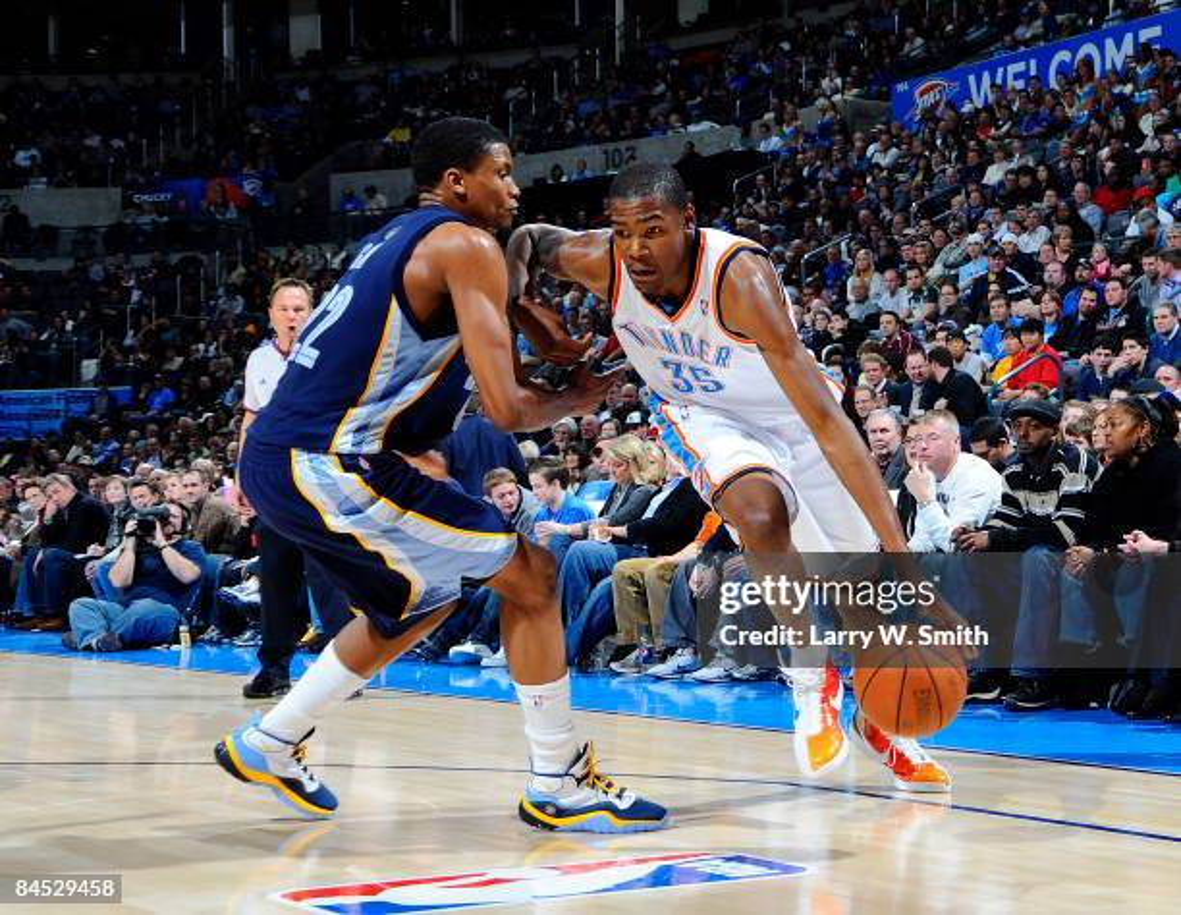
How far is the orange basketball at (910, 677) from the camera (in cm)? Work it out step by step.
Opposite edges: (852, 683), (968, 684)
True span ≈ 27.8 cm
Apparent span = √((968 - 852)² + (684 - 683)²) = 116 px
Focal length ≈ 1590 px
Depth = focal length × true span / apparent span = 1590 × 27.8 / 116 = 381.1 cm
